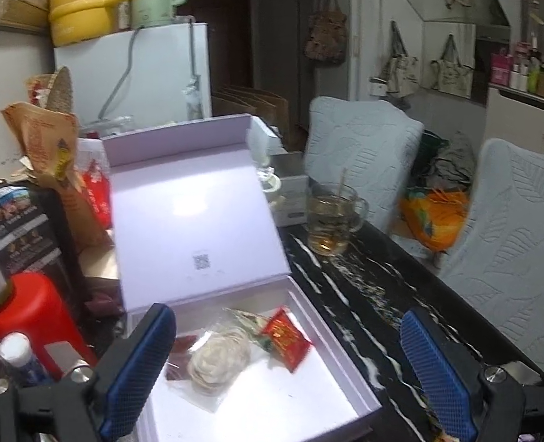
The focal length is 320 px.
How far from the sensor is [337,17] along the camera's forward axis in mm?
1884

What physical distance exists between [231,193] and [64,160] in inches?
9.34

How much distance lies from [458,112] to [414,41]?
60.4cm

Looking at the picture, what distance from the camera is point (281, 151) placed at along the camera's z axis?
0.610 metres

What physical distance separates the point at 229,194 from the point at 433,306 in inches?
13.65

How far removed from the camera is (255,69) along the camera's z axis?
367.7cm

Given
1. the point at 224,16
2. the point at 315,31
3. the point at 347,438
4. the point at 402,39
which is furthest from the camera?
the point at 224,16

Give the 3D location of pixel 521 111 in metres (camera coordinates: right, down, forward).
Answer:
(1.266, -0.559, 1.208)

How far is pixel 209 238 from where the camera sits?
42.4 centimetres

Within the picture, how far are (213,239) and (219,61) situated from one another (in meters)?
3.699

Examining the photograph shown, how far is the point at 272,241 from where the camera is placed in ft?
1.446

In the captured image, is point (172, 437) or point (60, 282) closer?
point (172, 437)

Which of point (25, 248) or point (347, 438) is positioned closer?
point (347, 438)

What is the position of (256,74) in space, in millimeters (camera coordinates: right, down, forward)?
(-210, -1815, 3712)

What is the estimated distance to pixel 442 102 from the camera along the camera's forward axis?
2.022 metres

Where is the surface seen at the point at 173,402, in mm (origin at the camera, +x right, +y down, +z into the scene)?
(-114, 206, 313)

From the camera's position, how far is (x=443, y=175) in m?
1.868

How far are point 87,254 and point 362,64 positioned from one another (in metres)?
1.937

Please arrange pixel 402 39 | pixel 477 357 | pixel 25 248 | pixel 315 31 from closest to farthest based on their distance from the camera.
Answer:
1. pixel 25 248
2. pixel 477 357
3. pixel 402 39
4. pixel 315 31

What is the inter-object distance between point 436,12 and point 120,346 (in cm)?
269.4

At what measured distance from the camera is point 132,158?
44.6 cm

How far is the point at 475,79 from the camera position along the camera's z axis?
6.872ft

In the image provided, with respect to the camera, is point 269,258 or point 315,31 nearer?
point 269,258
